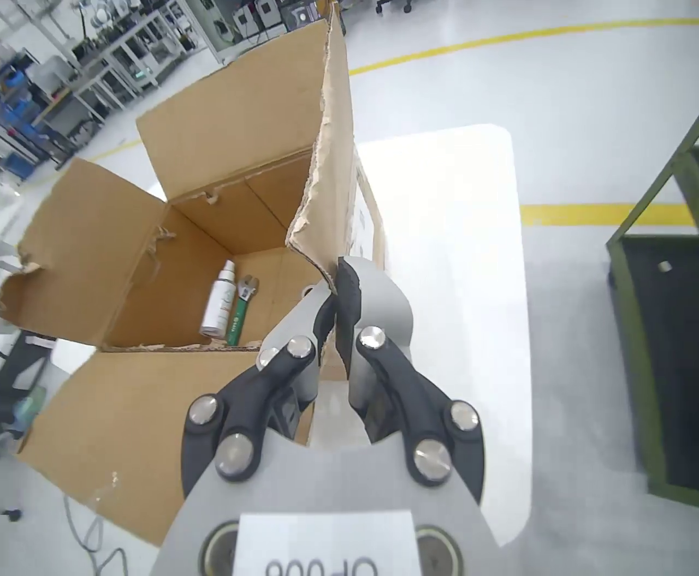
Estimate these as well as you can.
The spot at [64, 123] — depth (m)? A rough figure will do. Roughly 3.36 metres from the viewpoint.
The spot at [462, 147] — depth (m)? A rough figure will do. Roughly 0.44 metres from the viewpoint.
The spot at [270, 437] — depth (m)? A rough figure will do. Roughly 0.06 metres from the viewpoint.
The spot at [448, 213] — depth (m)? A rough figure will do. Roughly 0.39 metres from the viewpoint.
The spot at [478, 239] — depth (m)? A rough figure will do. Roughly 0.36 metres from the viewpoint.
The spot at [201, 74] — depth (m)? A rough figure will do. Roughly 3.15 metres from the viewpoint.
